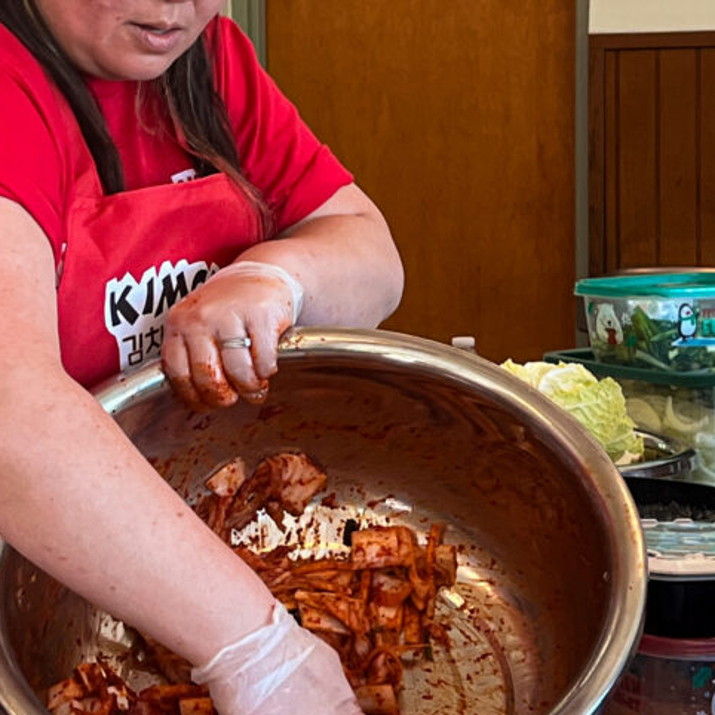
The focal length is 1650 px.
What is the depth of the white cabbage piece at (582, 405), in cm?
172.1
